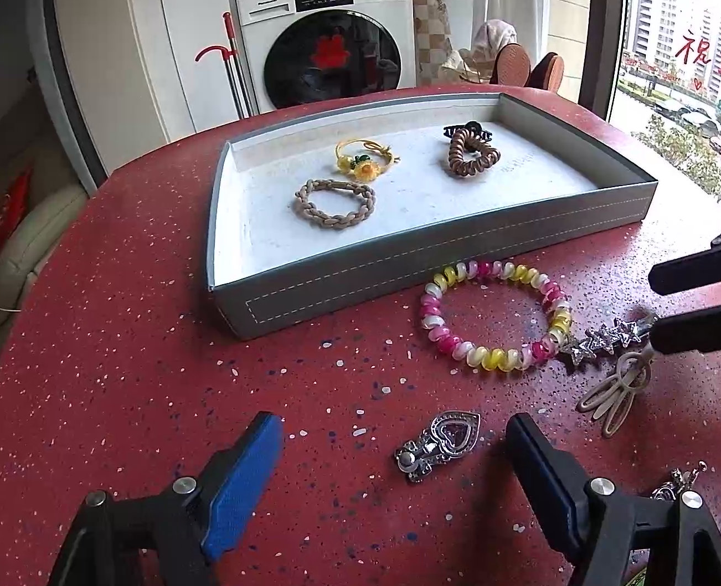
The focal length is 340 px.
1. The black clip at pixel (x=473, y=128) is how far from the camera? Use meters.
The black clip at pixel (x=473, y=128) sits about 0.256 m away.
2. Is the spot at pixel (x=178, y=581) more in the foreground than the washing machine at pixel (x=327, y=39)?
Yes.
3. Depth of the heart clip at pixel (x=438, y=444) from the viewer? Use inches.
About 4.3 in from the camera.
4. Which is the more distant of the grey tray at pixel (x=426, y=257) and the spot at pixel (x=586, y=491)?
My answer is the grey tray at pixel (x=426, y=257).
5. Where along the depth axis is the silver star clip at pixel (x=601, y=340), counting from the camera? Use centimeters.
That's 12.8 cm.
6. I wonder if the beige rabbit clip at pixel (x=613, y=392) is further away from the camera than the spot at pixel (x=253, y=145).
No.
